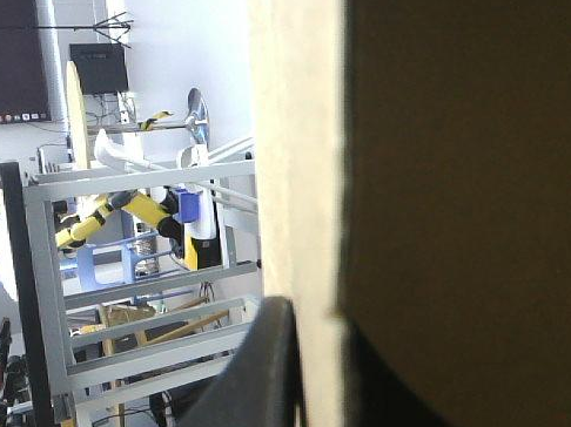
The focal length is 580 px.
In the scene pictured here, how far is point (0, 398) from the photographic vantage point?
6.984 ft

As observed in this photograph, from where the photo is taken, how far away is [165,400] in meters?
2.674

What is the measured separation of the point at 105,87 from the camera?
4136mm

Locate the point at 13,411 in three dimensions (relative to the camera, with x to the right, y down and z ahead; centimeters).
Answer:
(-96.6, 70.2, 215.1)

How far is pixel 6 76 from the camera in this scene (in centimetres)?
399.6

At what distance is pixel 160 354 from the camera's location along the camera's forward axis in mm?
1871

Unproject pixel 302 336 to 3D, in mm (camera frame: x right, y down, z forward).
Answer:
(3, 23, 110)

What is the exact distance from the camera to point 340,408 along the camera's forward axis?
7.7 centimetres

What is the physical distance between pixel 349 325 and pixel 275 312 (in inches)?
0.60

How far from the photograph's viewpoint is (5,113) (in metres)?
4.029

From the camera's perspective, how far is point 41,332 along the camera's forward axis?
1.524 meters

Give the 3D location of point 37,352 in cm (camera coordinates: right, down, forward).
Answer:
(-63.5, 35.5, 153.6)

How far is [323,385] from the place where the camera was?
0.087 m
